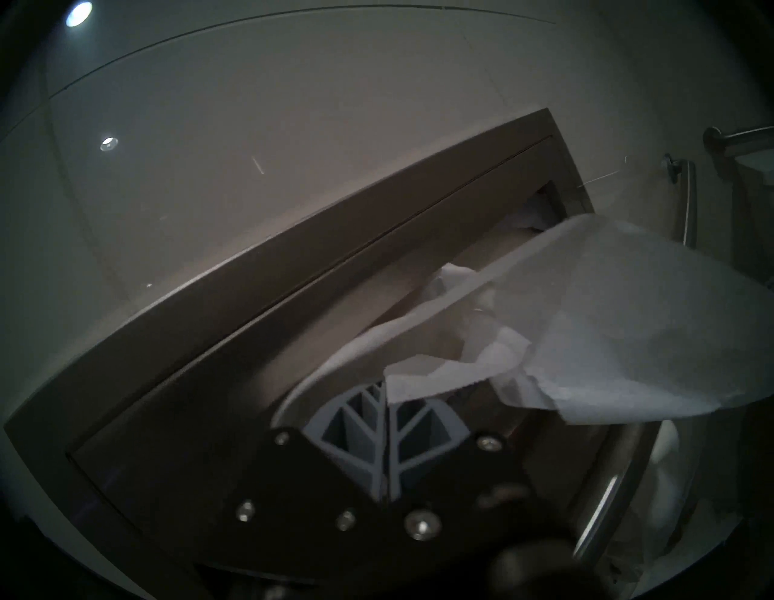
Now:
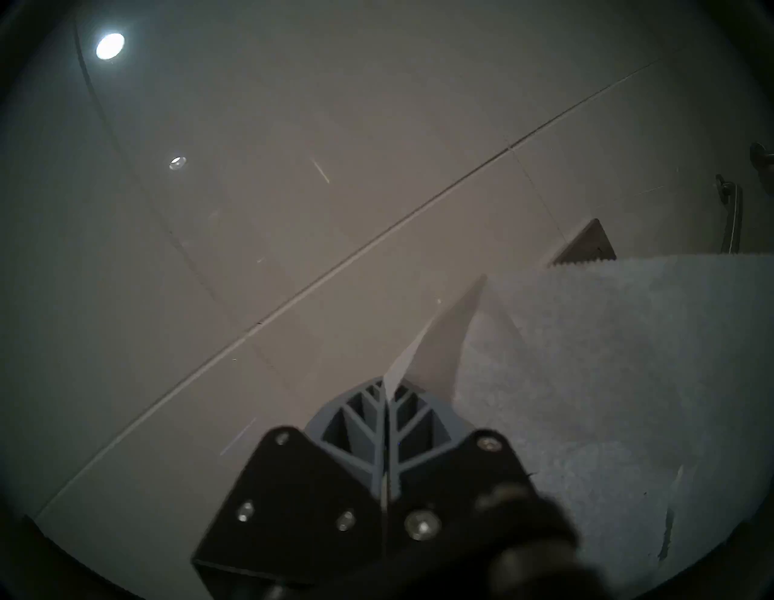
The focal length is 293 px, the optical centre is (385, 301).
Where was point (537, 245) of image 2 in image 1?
[478, 102]
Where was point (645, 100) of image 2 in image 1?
[593, 54]
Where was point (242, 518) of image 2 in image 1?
on the gripper
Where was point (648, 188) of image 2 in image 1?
[598, 119]
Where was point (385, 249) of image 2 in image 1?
[263, 28]
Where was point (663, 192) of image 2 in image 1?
[613, 131]
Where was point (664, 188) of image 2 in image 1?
[614, 129]
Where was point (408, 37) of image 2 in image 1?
out of view
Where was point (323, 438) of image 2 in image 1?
on the gripper
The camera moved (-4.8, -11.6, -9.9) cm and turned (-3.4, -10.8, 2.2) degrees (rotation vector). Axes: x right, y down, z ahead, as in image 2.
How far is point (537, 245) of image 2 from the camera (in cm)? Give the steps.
Same point in image 1: (478, 102)
Lens distortion: too large to triangulate
Estimated depth ≈ 28.6 cm
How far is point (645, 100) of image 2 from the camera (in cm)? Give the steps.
Same point in image 1: (593, 54)
Lens distortion: too large to triangulate
Estimated depth ≈ 40.1 cm
